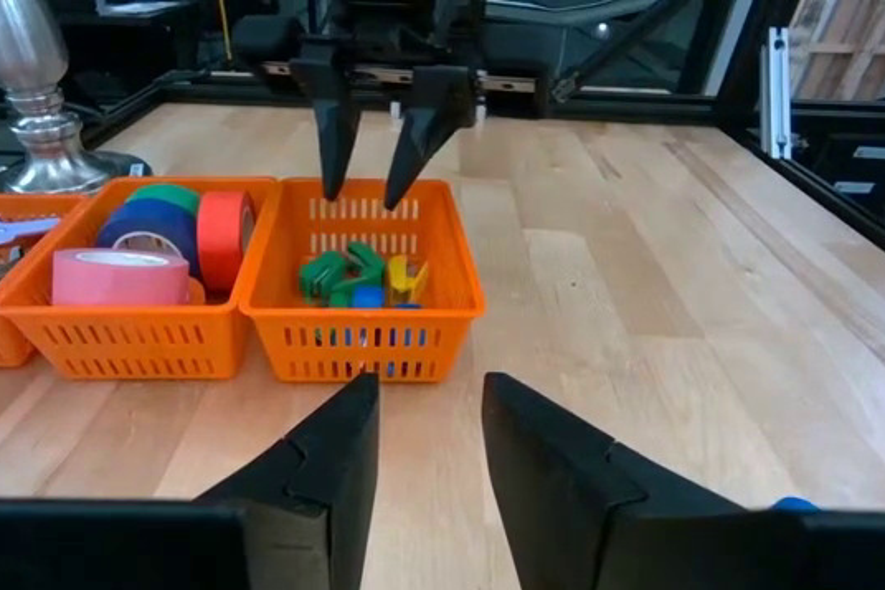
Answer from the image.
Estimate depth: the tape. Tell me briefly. About 260 mm.
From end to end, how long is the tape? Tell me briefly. It's about 67 mm long.
